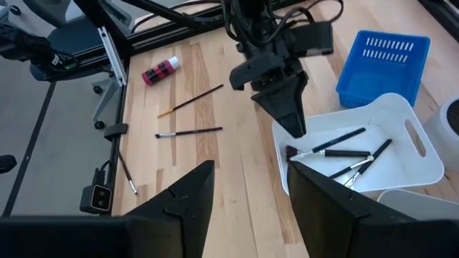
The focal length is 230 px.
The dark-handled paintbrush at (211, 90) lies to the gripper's left.
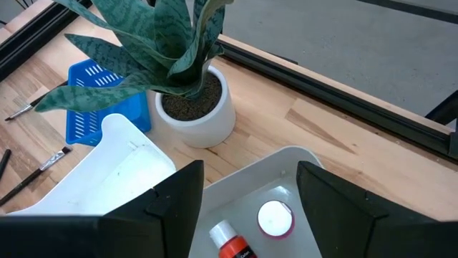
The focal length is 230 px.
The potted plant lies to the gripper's left.
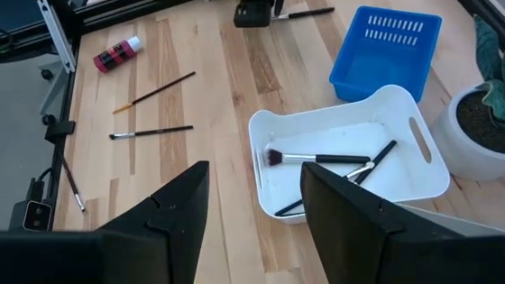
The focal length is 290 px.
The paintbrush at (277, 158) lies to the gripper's right.
